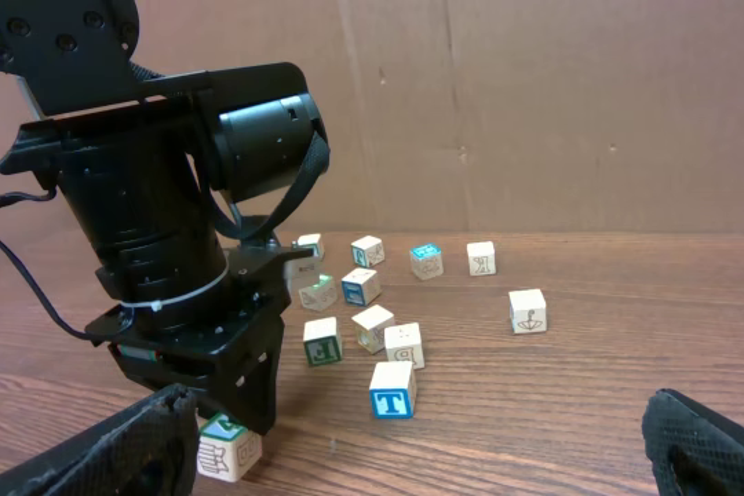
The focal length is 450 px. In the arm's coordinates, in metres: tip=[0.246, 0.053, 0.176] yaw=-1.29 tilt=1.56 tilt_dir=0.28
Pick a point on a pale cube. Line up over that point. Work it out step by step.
Pale cube: at (525, 301)
Going straight down, the gripper lands: below the image
Gap right in the image ≈ 0.067 m
Gap up in the image ≈ 0.279 m
Image right, in the arm's axes = (cos(yaw), sin(yaw)) = (cos(-1.29), sin(-1.29)) = (0.277, -0.961)
Image up, in the arm's axes = (-sin(yaw), cos(yaw)) = (0.961, 0.277)
Move = gap right × image right + gap up × image up = 0.067 × (0.277, -0.961) + 0.279 × (0.961, 0.277) = (0.287, 0.013) m
New position = tip + move = (0.246, 0.053) + (0.287, 0.013) = (0.533, 0.066) m
Distance to move = √(0.287² + 0.013²) = 0.287 m
Lined up to begin with (within 0.02 m)? 0.287 ≥ 0.02, so no
